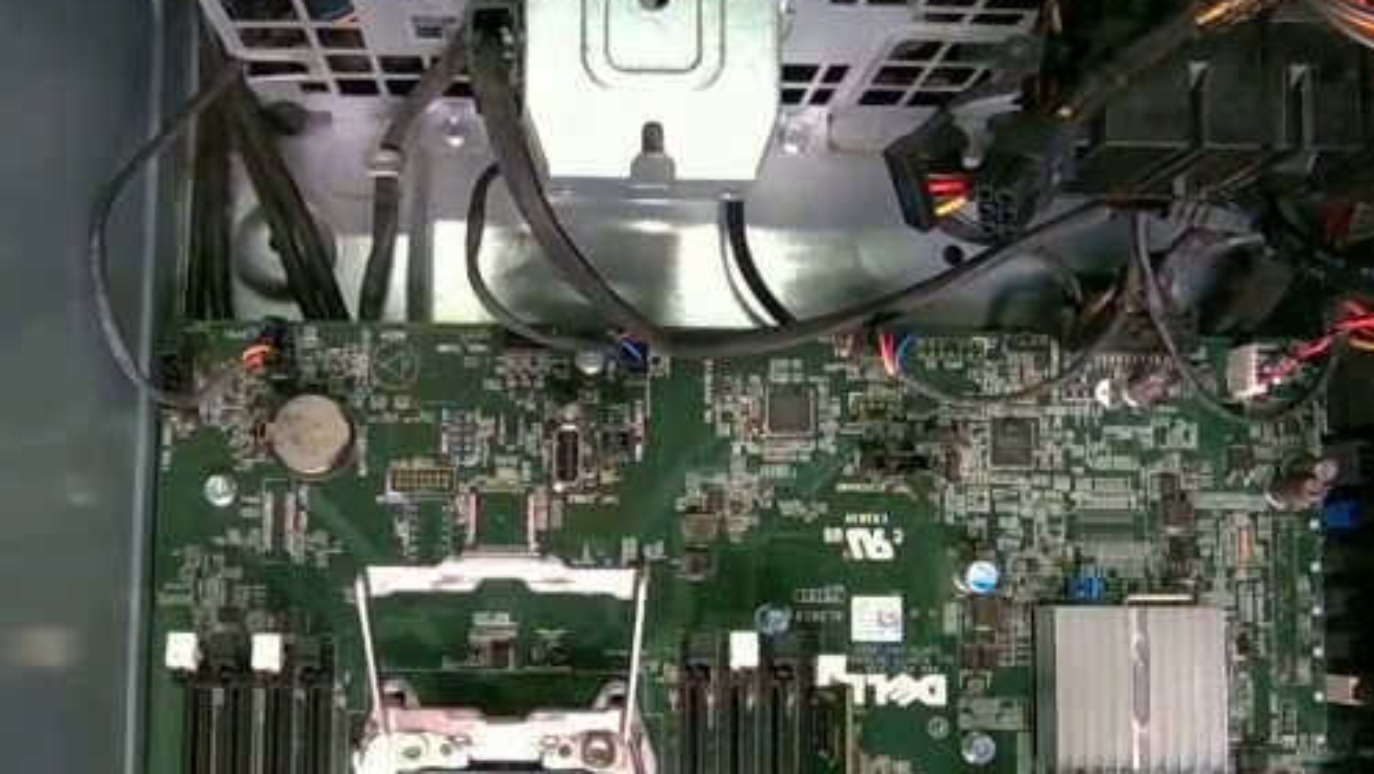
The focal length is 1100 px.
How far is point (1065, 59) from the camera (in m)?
0.209
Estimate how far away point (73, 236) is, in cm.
23.1
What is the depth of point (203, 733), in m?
0.272
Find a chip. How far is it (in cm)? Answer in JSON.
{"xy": [789, 399], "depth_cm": 28.3}
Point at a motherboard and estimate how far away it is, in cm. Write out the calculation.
Location: (1004, 639)
Endpoints: (153, 676), (1327, 729)
Apparent size = sqrt((1327 - 153)**2 + (729 - 676)**2) = 1175 px
Physical size ~ 30.2 cm
Depth = focal length * physical size / apparent size = 1100 * 30.2 / 1175 = 28.3 cm
